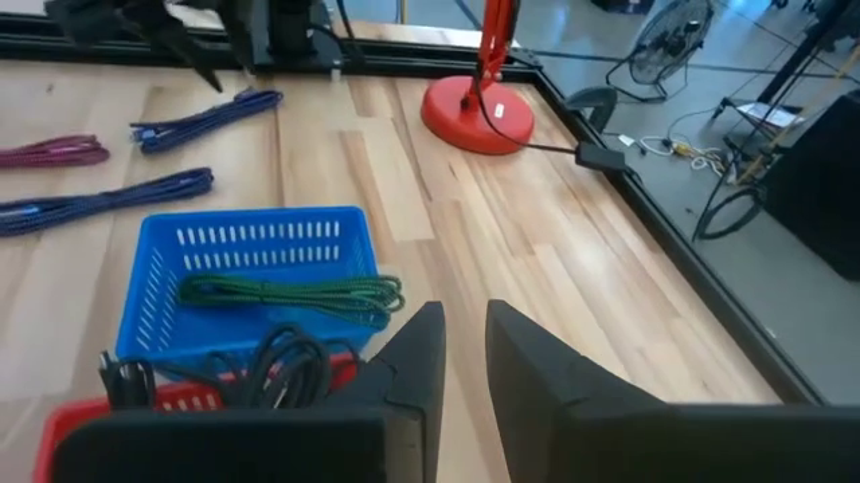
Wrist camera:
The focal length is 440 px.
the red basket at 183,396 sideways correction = Left: 13.8 centimetres.
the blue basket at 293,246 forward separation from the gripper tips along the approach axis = 23.1 centimetres.
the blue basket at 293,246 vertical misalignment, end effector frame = Down: 6.8 centimetres.
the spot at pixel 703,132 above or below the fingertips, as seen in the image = Above.
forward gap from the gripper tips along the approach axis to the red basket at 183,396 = 8.9 centimetres.
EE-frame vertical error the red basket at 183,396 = Down: 9.9 centimetres.
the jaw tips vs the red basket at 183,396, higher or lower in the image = Higher.
